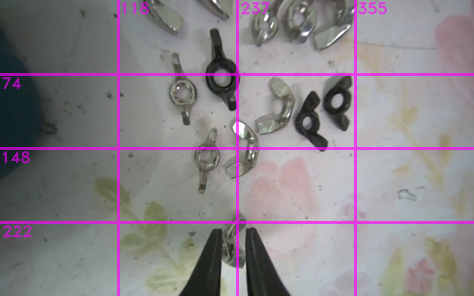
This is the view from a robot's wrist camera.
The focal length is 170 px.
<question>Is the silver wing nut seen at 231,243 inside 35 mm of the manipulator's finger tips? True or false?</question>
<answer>True.</answer>
